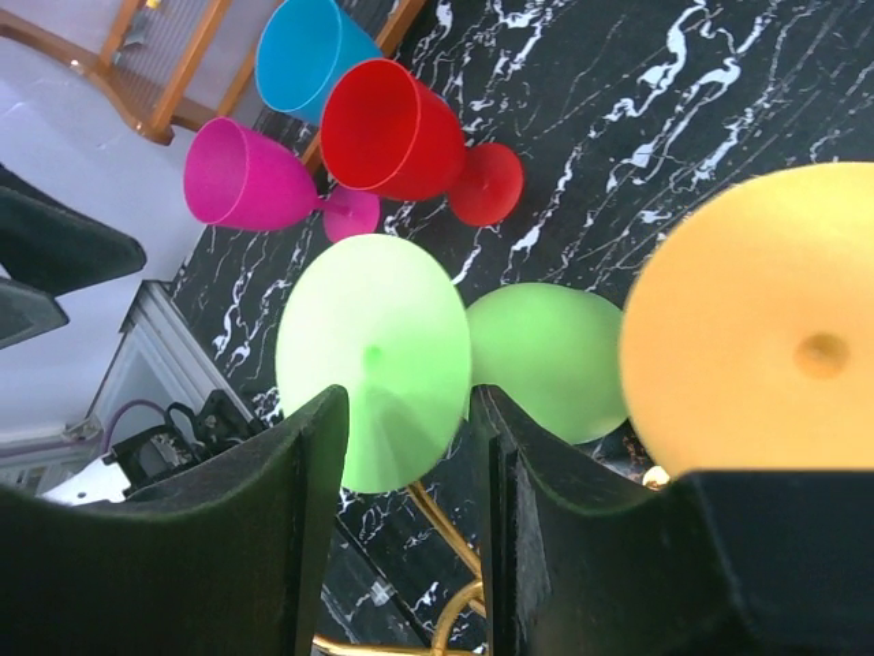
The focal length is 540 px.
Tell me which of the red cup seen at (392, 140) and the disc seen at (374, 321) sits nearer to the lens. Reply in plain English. Measured from the camera, the closer of the red cup seen at (392, 140) and the disc seen at (374, 321) is the disc.
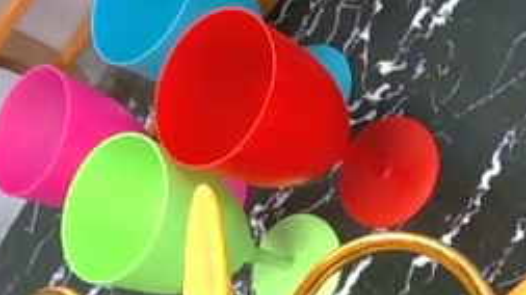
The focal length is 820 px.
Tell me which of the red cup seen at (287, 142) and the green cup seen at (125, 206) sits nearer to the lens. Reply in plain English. Measured from the camera, the closer of the red cup seen at (287, 142) and the green cup seen at (125, 206) is the red cup.
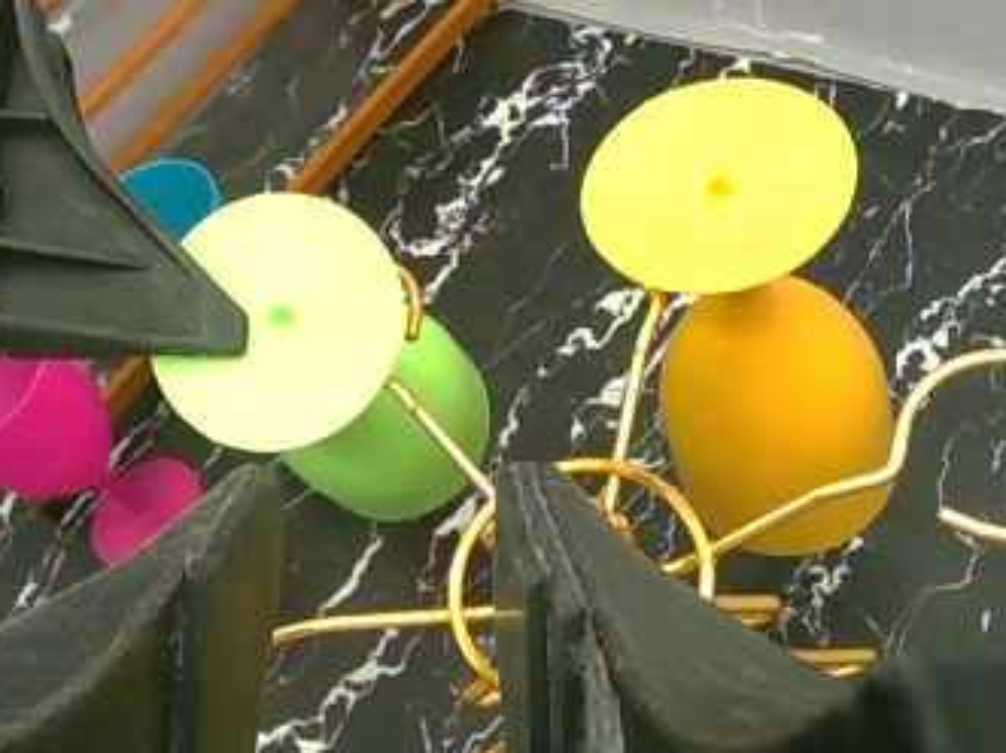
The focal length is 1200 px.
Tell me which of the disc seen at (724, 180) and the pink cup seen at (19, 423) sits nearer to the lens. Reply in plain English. Measured from the camera, the closer of the disc seen at (724, 180) and the pink cup seen at (19, 423) is the disc.
